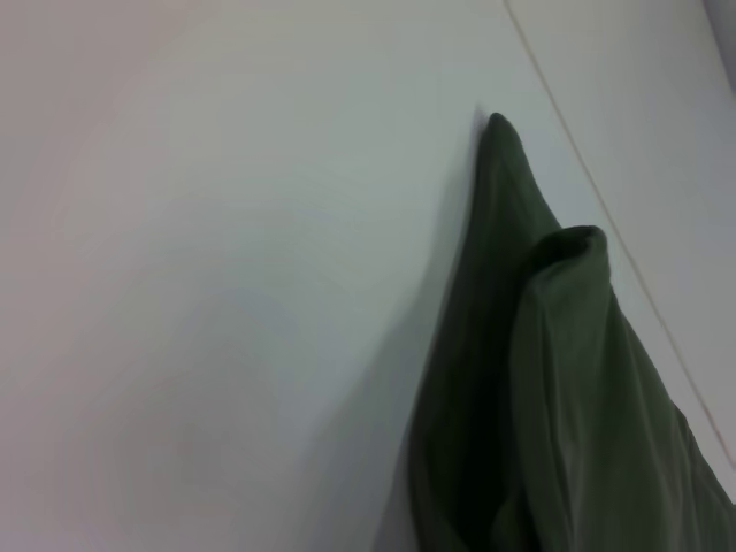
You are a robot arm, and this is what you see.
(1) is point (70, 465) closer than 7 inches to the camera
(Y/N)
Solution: Y.
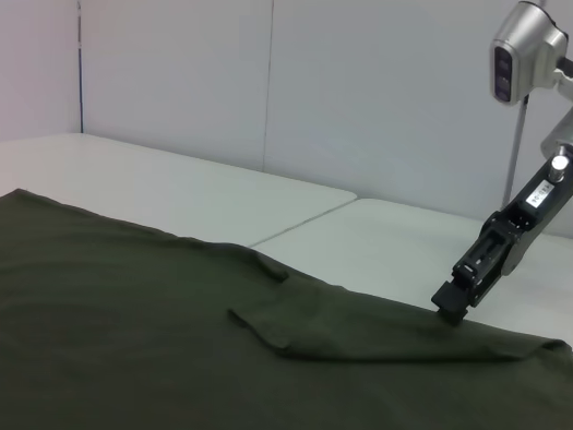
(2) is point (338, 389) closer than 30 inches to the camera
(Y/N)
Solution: Y.
